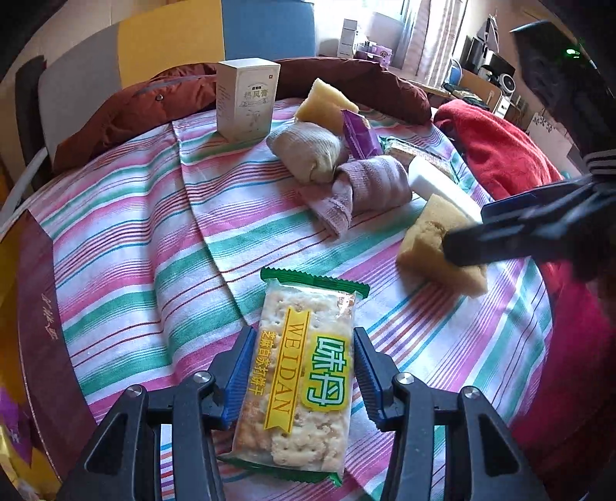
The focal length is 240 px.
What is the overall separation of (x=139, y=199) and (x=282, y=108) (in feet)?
0.85

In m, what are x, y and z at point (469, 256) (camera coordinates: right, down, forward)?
(0.077, -0.006, 0.089)

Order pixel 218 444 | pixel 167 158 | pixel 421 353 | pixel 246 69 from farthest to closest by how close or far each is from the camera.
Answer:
pixel 167 158, pixel 246 69, pixel 421 353, pixel 218 444

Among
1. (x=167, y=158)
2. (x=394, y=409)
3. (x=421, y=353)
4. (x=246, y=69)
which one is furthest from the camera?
(x=167, y=158)

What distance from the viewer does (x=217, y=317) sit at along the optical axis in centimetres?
12.6

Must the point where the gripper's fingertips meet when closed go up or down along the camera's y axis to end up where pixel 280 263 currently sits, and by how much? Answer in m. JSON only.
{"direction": "up", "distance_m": 0.038}

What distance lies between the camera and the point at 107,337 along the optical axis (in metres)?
0.11

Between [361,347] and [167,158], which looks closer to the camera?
[361,347]

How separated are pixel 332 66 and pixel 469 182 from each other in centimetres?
29.9

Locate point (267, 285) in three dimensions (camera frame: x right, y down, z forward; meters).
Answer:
(-0.019, 0.009, 0.127)

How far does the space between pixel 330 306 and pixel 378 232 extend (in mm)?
90

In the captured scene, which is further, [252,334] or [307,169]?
[307,169]

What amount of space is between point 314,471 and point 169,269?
0.14 metres

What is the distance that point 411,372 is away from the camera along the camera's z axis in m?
0.12

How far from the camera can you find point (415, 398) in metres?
0.06

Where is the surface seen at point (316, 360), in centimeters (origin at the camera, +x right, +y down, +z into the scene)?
(0.6, 4.0, 9.9)

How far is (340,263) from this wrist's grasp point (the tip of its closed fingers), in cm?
5.4

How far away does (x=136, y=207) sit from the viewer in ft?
0.59

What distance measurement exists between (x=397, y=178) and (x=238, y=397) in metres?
0.19

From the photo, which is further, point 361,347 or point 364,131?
point 364,131

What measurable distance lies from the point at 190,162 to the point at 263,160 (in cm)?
7.7

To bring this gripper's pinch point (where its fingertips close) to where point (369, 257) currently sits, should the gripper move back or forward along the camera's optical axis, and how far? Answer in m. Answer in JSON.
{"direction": "forward", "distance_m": 0.033}

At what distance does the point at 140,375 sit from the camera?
0.11m

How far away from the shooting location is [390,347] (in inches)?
4.98

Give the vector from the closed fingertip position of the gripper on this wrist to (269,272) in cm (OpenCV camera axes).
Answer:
(-1.8, -3.3, 0.1)

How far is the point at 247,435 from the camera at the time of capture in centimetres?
7.9

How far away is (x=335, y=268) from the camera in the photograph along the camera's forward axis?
0.15 metres
